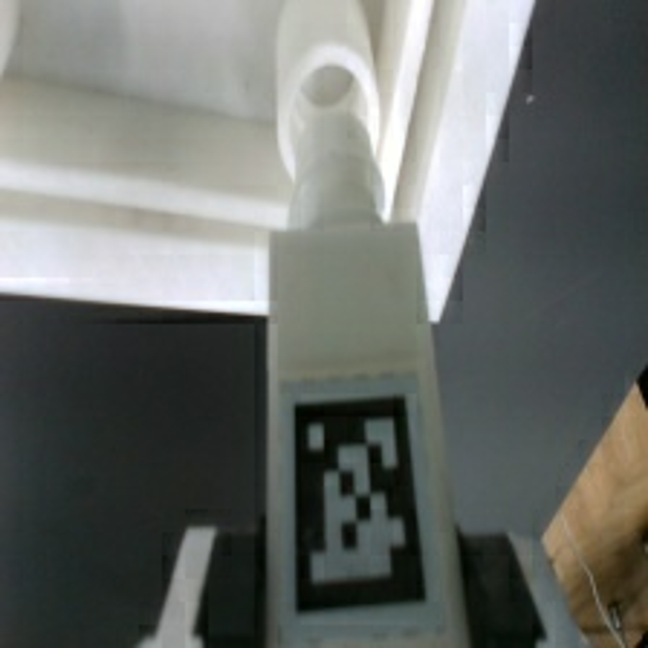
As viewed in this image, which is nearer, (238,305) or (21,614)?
(238,305)

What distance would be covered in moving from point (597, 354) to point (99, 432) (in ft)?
0.881

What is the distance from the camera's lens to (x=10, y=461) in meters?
0.247

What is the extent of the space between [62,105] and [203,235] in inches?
2.06

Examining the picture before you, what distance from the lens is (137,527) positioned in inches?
11.26

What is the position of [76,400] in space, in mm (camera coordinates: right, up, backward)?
(-127, -23, -231)

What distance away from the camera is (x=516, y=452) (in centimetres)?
28.3

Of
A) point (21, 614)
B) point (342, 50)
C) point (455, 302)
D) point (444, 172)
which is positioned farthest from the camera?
point (21, 614)

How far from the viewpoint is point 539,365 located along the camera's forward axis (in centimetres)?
24.9

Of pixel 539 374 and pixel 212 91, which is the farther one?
pixel 539 374

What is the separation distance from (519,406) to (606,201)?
0.274 ft

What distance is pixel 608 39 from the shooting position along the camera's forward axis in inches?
6.75

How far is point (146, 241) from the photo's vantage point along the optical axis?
0.510 feet

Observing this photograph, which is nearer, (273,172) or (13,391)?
(273,172)

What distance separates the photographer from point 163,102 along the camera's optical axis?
0.535ft

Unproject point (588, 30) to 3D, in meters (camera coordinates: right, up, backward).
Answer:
(0.096, 0.060, -0.170)

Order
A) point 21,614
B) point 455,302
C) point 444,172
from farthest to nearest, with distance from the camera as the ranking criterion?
point 21,614
point 455,302
point 444,172

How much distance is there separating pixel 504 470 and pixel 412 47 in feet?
0.661

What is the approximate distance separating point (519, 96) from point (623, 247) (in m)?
0.081

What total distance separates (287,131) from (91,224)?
6.9 cm

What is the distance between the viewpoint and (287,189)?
0.527 ft

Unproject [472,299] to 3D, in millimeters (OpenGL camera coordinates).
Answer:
(70, 5, -223)

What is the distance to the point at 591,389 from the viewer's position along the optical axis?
0.262m
